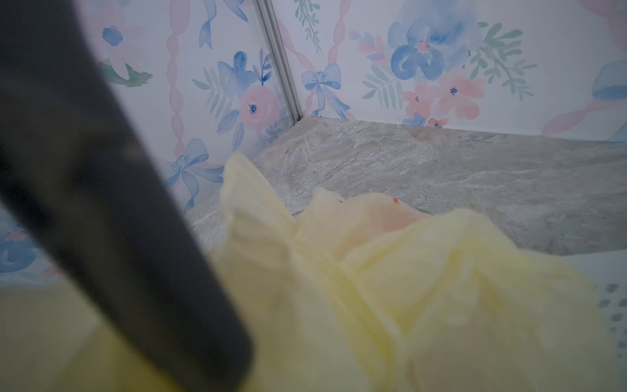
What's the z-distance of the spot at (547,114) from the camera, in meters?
~0.354 m

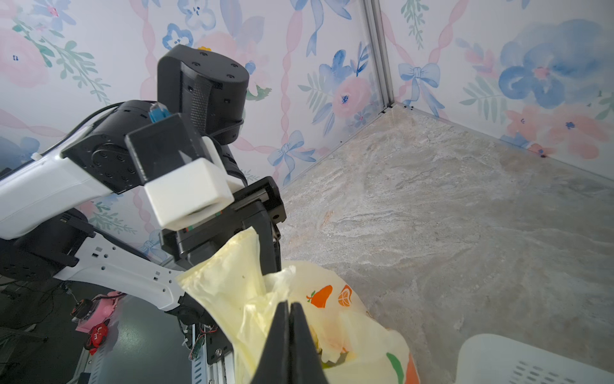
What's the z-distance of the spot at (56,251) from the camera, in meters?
~0.309 m

